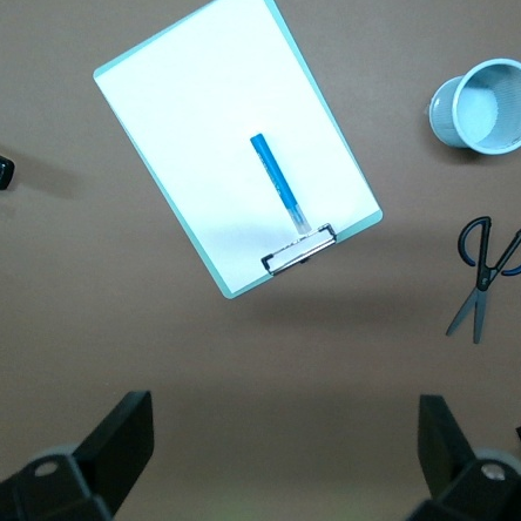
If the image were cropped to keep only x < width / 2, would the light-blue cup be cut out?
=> Yes.
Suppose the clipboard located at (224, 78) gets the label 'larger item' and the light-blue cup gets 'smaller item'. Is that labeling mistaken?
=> No.
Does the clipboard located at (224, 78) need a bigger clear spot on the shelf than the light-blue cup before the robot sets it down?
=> Yes.
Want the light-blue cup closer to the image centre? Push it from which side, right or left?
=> Right.
